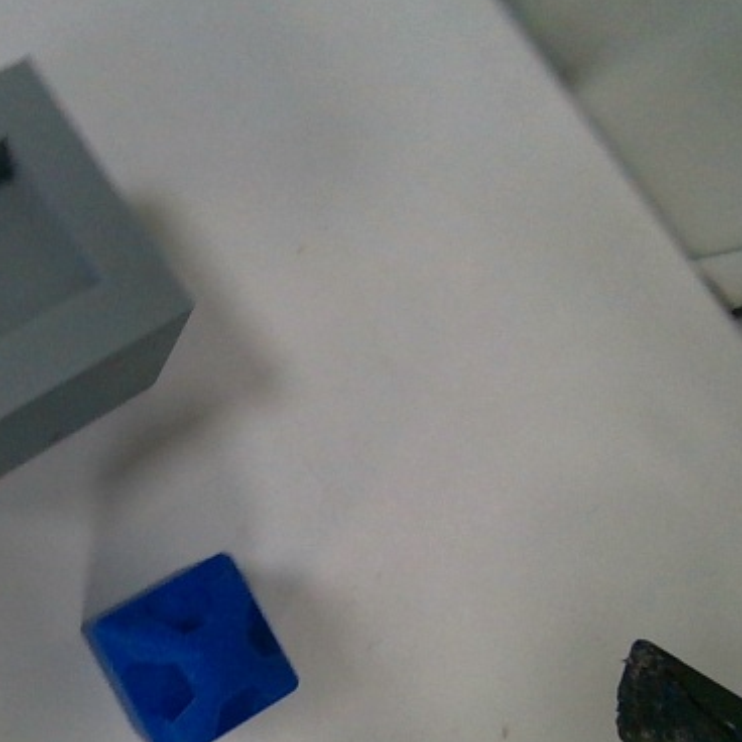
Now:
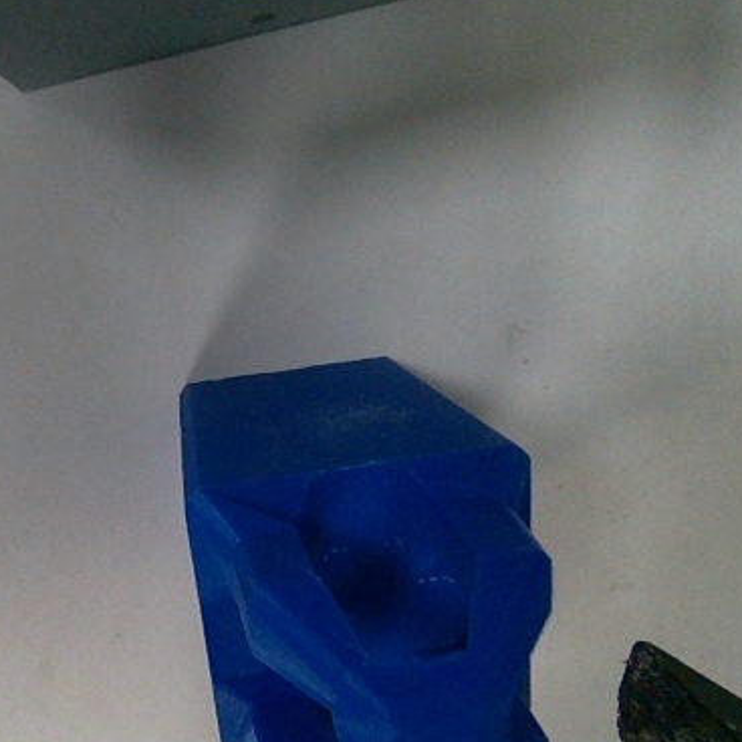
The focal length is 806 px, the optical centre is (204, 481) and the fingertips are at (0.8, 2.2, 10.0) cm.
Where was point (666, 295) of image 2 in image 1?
[307, 482]
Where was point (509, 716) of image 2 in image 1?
[249, 631]
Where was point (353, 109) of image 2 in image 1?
[115, 460]
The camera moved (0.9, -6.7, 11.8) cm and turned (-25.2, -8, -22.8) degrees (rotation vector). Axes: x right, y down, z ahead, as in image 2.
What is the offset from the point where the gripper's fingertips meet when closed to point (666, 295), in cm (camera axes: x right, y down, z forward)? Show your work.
Match in image 1: (307, 482)
Lens distortion: small
Without the rotation = (307, 482) rotated by (25.2, 8, 22.8) degrees = (504, 179)
Shift in x = 504 − 666 = -162 px
Pixels from centre = 504 − 204 = 300 px
Depth = (focal length × move right − pixels from centre × move ahead) ÷ shift = (806 × 0.9 − 300 × 11.8) ÷ (-162) = (725.4 − 3540) ÷ (-162) = -2814.6 ÷ (-162) = 17.4 cm
Right of the camera ≈ 10.1 cm
Down from the camera ≈ -4.1 cm
From the fingertips = (right, down, depth) − fingertips = (10.1, -4.1, 17.4) − (0.8, 2.2, 10.0) = (9.3, -6.3, 7.4) cm
Between the fingers? no
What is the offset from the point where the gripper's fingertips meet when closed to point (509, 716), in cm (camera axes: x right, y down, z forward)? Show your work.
Match in image 1: (249, 631)
Lens distortion: small
Without the rotation = (249, 631) rotated by (25.2, 8, 22.8) degrees = (372, 308)
Shift in y = 308 − 716 = -408 px
Pixels from centre = 308 − 481 = -173 px
Depth = (focal length × move down − pixels from centre × move ahead) ÷ shift = (806 × (-6.7) − (-173) × 11.8) ÷ (-408) = (-5400.2 − (-2041.4)) ÷ (-408) = -3358.8 ÷ (-408) = 8.2 cm
Right of the camera = (x − centre x) × depth ÷ focal length = (509 − 204) × 8.2 ÷ 806 = 3.1 cm
Down from the camera = (y − centre y) × depth ÷ focal length = (716 − 481) × 8.2 ÷ 806 = 2.4 cm
From the fingertips = (right, down, depth) − fingertips = (3.1, 2.4, 8.2) − (0.8, 2.2, 10.0) = (2.3, 0.2, -1.8) cm
Between the fingers? maybe
